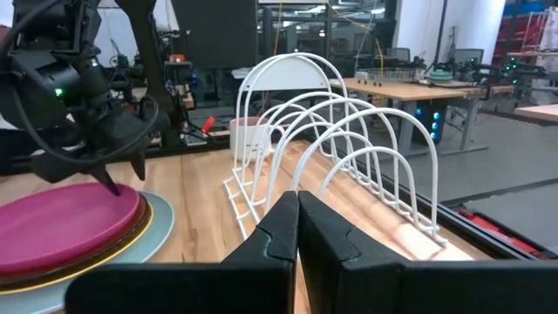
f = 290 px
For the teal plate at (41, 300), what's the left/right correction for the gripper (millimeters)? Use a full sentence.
The side-to-side move that centers the gripper on the teal plate at (41, 300) is 239 millimeters to the left.

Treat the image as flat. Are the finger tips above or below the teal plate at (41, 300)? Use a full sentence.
The finger tips appear above the teal plate at (41, 300) in the image.

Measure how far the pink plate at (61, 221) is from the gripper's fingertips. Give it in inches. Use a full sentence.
The distance from the fingertips to the pink plate at (61, 221) is 16.9 inches.

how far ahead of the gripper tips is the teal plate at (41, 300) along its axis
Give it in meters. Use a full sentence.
To be level with the teal plate at (41, 300), the gripper must still advance 0.109 meters.

